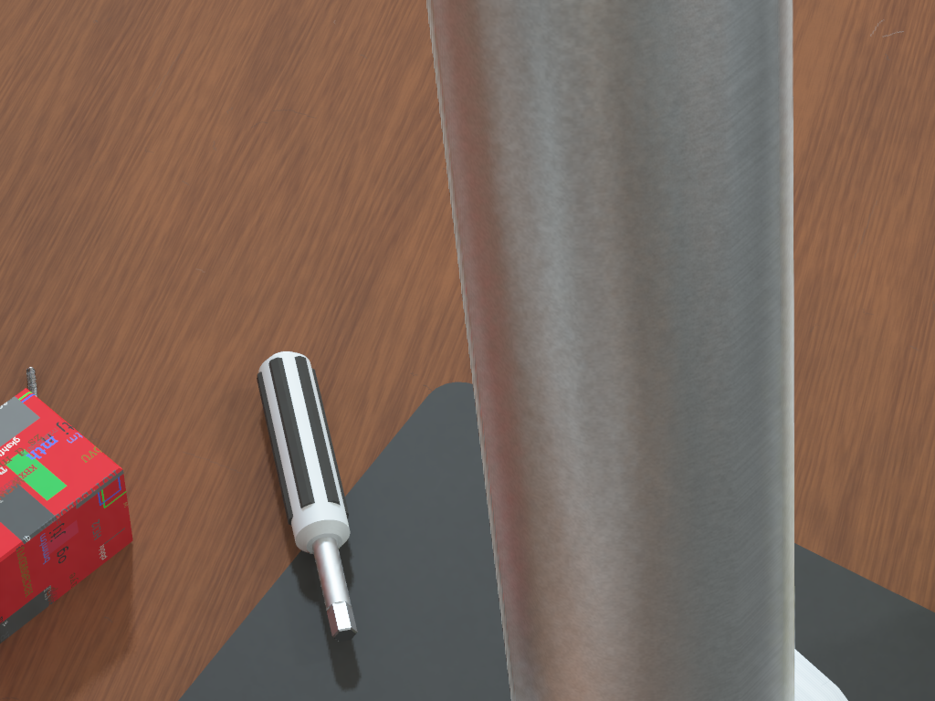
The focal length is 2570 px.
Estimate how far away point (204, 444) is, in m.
0.837
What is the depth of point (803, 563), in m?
0.811
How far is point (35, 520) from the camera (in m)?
0.769
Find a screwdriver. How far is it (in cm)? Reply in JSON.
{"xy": [309, 476], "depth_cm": 80.7}
